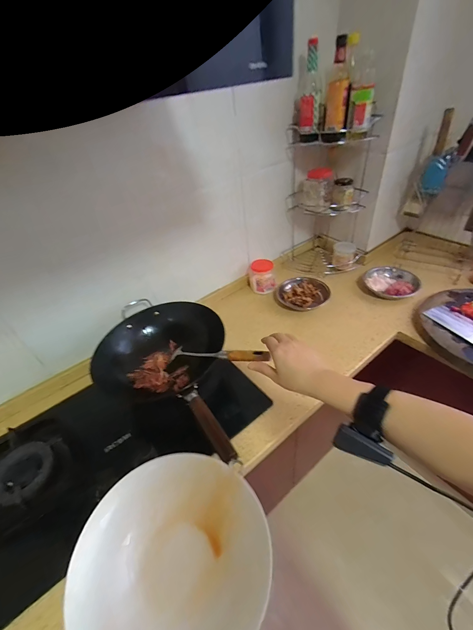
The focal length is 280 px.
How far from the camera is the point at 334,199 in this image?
1.077 meters

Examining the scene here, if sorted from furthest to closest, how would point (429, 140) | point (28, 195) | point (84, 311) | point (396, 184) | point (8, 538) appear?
point (396, 184), point (429, 140), point (84, 311), point (28, 195), point (8, 538)

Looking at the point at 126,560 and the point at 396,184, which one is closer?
the point at 126,560

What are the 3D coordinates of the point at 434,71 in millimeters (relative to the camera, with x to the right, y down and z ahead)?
(656, -804, 915)

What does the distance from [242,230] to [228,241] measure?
0.070 meters

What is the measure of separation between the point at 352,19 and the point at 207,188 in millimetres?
695

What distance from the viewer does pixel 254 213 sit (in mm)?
1069

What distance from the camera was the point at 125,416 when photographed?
0.735 m

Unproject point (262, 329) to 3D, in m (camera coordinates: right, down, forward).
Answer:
(0.093, 0.051, 0.982)

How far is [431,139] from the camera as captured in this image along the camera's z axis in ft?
3.395

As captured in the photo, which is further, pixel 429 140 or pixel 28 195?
pixel 429 140

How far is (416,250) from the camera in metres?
1.251

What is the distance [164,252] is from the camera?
3.274 feet

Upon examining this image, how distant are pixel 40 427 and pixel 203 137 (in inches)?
36.06

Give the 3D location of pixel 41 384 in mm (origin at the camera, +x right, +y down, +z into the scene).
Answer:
(-600, 213, 849)

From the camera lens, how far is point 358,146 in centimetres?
102.6

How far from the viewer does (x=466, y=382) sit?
0.832 m

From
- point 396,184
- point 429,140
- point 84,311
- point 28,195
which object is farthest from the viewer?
point 396,184

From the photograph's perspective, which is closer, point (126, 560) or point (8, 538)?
point (126, 560)

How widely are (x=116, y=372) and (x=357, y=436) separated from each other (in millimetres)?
544

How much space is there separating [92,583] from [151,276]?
2.873ft

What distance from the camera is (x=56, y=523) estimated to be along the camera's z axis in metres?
0.616

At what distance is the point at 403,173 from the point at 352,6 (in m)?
0.597
